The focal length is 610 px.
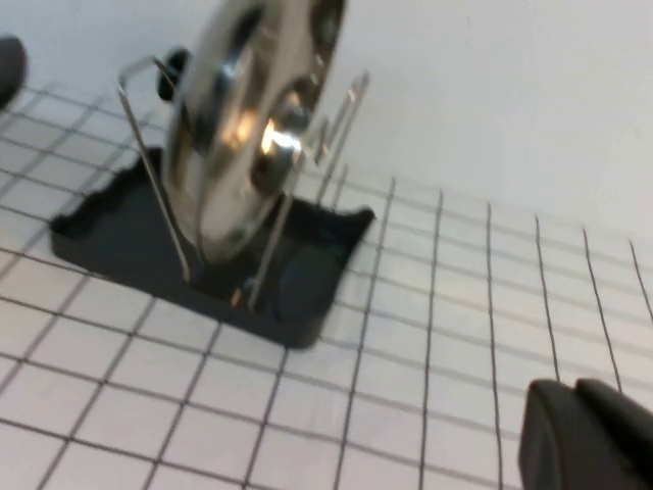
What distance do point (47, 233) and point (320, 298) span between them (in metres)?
0.202

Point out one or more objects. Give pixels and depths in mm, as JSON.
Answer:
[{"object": "rack", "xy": [296, 296], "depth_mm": 449}, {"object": "lid", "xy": [241, 123], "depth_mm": 436}]

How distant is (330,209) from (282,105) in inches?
3.76

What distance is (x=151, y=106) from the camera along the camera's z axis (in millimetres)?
596

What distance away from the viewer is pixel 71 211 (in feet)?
1.527

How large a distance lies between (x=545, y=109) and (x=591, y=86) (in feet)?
0.131

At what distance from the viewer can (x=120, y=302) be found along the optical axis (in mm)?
408

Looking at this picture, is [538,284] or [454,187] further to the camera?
[454,187]

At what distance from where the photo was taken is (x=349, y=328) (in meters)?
0.437

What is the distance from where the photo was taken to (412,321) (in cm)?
45.9

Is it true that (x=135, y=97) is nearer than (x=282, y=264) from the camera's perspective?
No

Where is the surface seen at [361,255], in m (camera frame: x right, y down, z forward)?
(0.033, -0.005, 0.503)

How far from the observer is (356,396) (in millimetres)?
392

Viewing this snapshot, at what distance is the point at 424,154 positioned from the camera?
586mm

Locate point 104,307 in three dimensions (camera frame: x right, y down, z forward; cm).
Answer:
(-14.1, 3.0, 40.2)

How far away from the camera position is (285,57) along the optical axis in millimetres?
426

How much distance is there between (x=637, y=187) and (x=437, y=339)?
0.279 meters

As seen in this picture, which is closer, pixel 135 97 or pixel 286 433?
pixel 286 433
